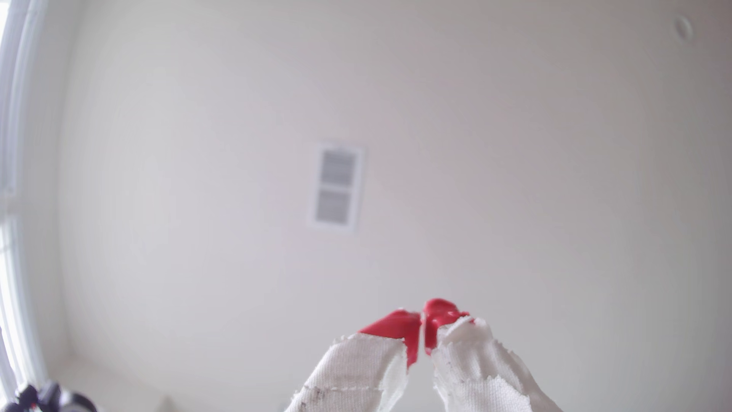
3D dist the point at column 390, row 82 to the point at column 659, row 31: 113 cm
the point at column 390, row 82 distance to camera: 161 cm
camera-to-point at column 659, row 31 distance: 142 cm
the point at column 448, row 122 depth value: 162 cm
